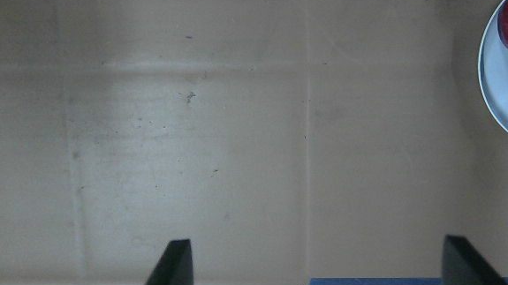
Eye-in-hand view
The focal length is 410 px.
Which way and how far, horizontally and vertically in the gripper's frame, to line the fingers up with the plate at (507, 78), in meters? 0.207 meters to the right, then 0.055 meters up
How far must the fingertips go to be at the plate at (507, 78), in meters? about 0.334 meters
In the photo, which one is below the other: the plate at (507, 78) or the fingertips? the fingertips
